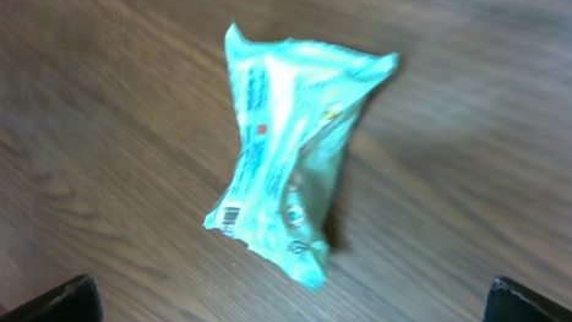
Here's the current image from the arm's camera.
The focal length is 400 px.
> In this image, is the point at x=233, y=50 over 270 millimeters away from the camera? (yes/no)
No
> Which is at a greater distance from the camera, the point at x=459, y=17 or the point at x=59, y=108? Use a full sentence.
Comparing the point at x=459, y=17 with the point at x=59, y=108, the object at greater depth is the point at x=59, y=108.
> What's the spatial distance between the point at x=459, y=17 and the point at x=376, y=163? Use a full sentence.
Measured in 3D, the distance from the point at x=459, y=17 to the point at x=376, y=163 is 79 millimeters.
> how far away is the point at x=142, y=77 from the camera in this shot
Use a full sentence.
The depth of the point at x=142, y=77 is 271 millimeters.
